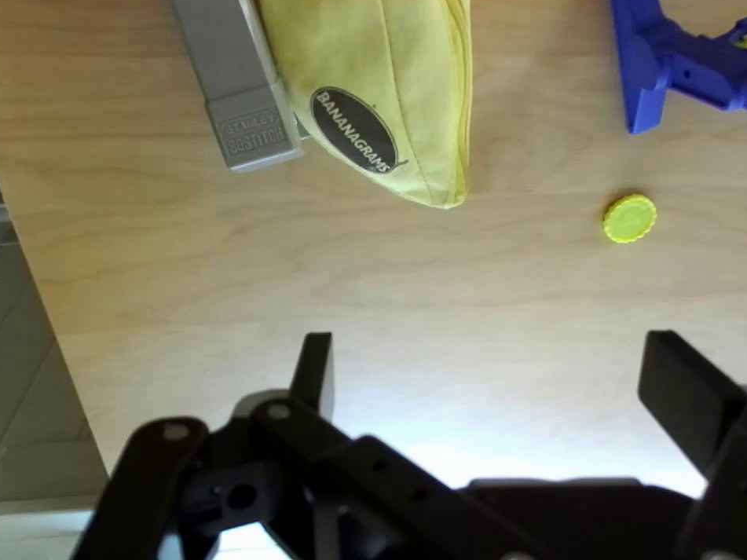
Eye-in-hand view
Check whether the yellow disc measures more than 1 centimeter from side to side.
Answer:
yes
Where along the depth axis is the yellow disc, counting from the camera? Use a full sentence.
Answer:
Judging by eye, the yellow disc is 35.6 centimeters from the camera.
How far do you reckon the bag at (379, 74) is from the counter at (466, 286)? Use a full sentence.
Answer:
Taking depth into account, the bag and the counter are 16.8 centimeters apart.
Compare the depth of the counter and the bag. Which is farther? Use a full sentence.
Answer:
Ranking the counter and the bag by depth, the farther comes out as the counter.
